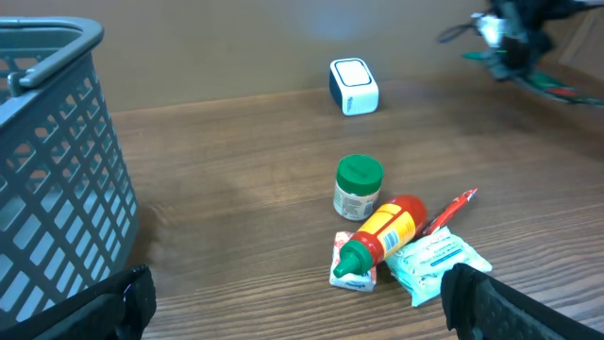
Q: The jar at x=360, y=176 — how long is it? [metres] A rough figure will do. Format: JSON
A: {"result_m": 0.10}
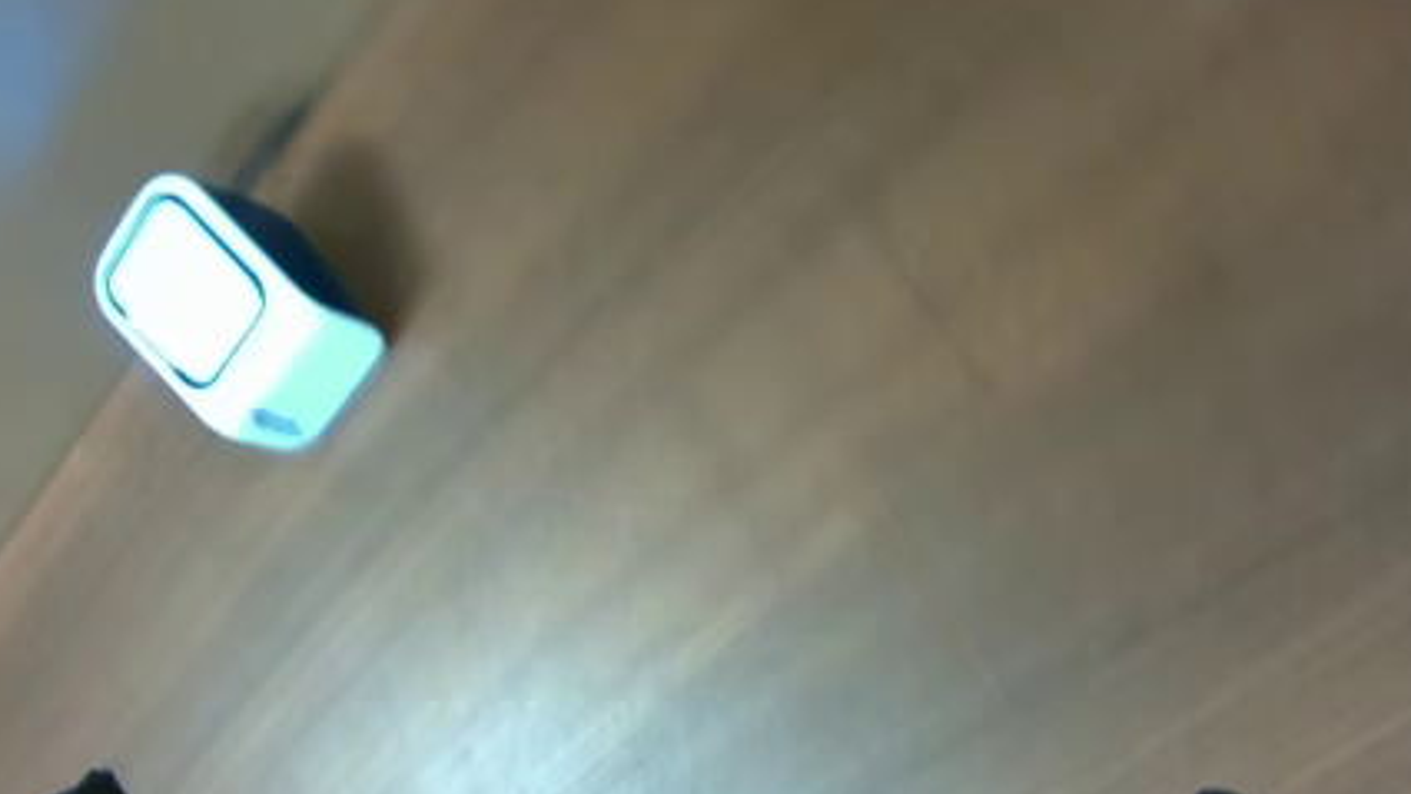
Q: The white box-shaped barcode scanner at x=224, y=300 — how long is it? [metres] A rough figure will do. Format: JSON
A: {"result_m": 0.14}
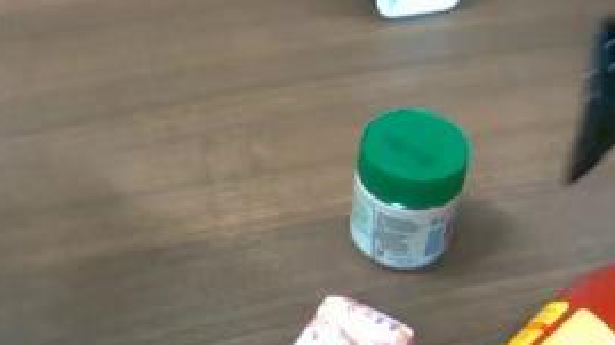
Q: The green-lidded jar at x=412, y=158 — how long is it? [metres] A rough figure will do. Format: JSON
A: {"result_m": 0.10}
